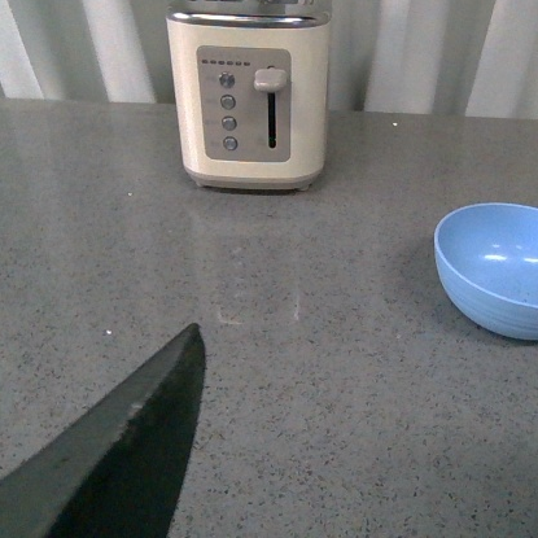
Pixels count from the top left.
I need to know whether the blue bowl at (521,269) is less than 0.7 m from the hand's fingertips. Yes
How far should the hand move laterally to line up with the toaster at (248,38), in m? Left: 0.079 m
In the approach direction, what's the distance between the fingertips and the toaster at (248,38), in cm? 39.3 cm
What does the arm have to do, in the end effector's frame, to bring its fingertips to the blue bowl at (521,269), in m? Right: 0.150 m, down: 0.169 m, forward: 0.278 m
